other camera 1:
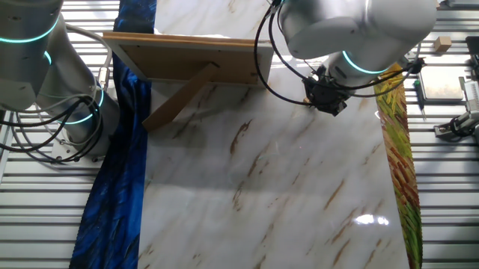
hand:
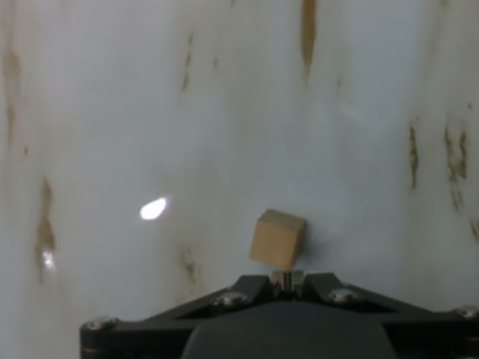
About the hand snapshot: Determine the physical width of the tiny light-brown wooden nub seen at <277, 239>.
About 0.022 meters across.
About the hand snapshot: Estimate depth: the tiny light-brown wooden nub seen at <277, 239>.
Approximately 0.260 meters.
